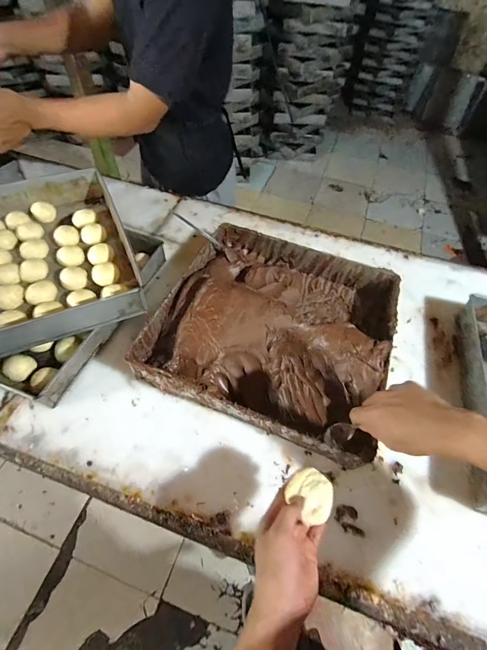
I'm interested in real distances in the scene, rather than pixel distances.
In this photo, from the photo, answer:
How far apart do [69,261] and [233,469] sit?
1.655ft

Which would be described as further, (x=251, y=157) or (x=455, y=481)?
(x=251, y=157)

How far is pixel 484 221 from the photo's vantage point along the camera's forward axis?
207.0 cm

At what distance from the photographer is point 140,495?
491mm

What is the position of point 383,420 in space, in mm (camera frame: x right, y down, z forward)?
(152, 104, 360)

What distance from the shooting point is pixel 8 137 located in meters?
0.721

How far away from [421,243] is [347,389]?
78.58 inches

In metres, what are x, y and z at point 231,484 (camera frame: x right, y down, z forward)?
(-0.018, 0.242, 0.501)

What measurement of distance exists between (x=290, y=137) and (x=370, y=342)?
238.8 centimetres

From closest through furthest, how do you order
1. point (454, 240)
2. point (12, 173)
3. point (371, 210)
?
point (12, 173) < point (454, 240) < point (371, 210)

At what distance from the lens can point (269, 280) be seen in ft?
2.420

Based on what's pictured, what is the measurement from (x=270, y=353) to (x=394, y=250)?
0.477 meters

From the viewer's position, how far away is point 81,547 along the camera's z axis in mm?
1179

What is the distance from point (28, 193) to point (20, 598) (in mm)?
1441

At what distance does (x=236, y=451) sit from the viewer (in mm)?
526

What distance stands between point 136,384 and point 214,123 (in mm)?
665

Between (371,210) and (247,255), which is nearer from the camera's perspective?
(247,255)

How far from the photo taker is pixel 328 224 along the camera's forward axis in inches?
90.90

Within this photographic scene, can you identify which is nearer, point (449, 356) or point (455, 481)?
point (455, 481)

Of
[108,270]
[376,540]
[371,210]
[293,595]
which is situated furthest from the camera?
[371,210]

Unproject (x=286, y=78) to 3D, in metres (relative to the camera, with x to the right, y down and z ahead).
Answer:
(0.287, -1.634, 2.191)

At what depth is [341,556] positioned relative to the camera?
17.94 inches

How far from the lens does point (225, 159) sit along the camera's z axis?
0.922 m
